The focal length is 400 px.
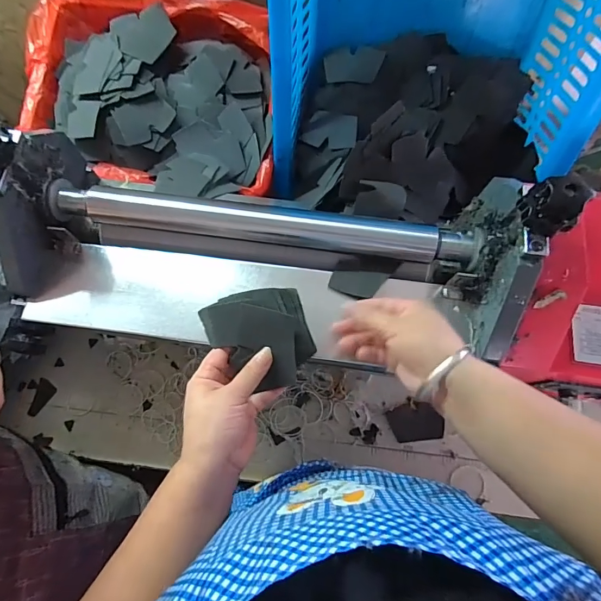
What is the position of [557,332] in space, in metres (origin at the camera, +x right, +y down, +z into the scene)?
(0.250, 0.032, 0.407)

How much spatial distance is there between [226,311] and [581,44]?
20.68 inches

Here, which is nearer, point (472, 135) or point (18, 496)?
point (18, 496)

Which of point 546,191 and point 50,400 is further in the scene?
point 50,400

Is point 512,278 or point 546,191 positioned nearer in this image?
point 546,191

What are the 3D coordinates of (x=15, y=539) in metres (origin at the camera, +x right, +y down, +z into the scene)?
(-0.272, 0.227, 0.358)

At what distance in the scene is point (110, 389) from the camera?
582mm

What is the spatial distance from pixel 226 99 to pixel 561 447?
572 mm

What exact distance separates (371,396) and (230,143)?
0.43m

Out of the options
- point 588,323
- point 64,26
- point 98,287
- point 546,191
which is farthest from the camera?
point 64,26

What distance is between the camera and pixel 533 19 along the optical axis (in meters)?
0.55

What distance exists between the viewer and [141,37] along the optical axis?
56.3 cm

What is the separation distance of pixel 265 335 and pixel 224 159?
0.34 meters

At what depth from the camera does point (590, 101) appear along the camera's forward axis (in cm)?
48.6

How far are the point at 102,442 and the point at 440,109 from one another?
26.41 inches

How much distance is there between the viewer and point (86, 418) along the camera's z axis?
1.851ft

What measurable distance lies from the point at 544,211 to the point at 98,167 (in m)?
0.55

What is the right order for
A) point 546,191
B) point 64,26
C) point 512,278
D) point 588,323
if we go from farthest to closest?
point 64,26 → point 588,323 → point 512,278 → point 546,191

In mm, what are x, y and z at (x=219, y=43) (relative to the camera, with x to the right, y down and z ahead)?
(-125, -388, 599)

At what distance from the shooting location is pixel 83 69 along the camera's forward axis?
1.847 feet

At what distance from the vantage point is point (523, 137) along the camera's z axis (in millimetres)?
607

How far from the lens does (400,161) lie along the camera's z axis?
1.572 ft

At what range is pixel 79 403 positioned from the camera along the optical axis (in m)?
0.57
